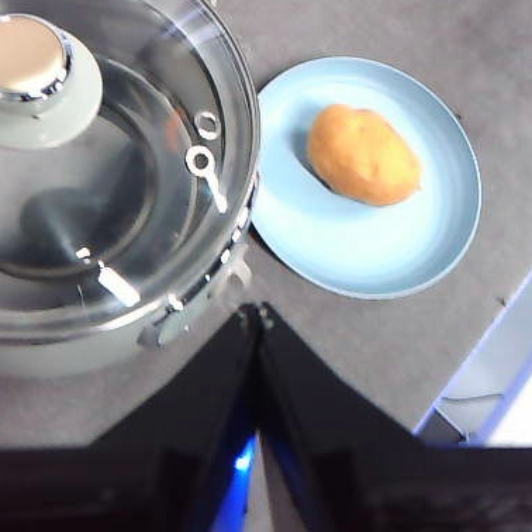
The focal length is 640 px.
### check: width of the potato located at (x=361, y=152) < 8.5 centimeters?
Yes.

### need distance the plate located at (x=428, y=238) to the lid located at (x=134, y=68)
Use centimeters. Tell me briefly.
From the plate located at (x=428, y=238) to the lid located at (x=134, y=68) it is 25.9 centimeters.

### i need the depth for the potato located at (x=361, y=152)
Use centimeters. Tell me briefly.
Looking through the camera, the potato located at (x=361, y=152) is about 46.3 centimeters away.

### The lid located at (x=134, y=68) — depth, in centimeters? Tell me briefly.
The range from the camera to the lid located at (x=134, y=68) is 44.4 centimeters.

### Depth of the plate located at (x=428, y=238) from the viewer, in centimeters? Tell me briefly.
The depth of the plate located at (x=428, y=238) is 50.4 centimeters.

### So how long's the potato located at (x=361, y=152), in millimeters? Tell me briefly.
Taking its longest dimension, the potato located at (x=361, y=152) measures about 90 millimeters.

